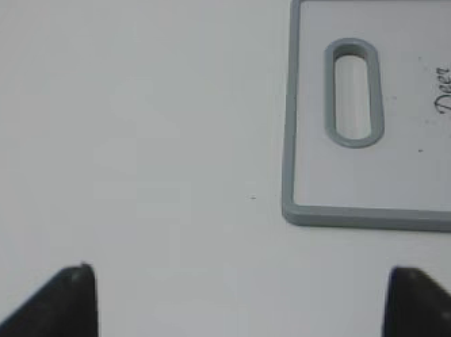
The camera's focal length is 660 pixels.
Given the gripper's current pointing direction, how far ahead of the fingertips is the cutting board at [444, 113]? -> 337 millimetres
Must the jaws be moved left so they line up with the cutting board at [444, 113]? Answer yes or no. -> no
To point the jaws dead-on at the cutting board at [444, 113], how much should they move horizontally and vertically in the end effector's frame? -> right 146 millimetres, down 71 millimetres
